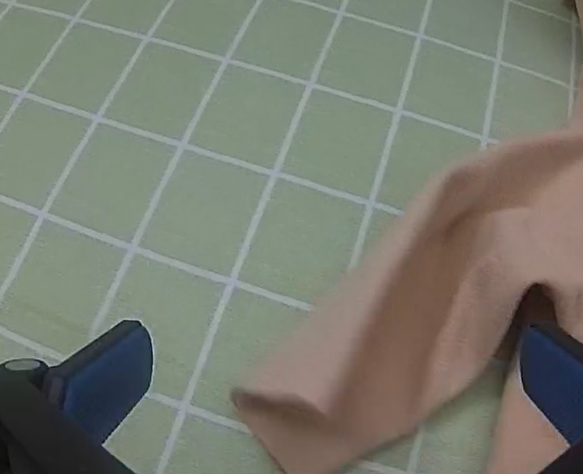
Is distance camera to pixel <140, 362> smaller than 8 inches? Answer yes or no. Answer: yes
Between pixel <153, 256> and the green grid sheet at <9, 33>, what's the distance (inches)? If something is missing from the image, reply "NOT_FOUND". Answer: It comes to 5.4 inches.
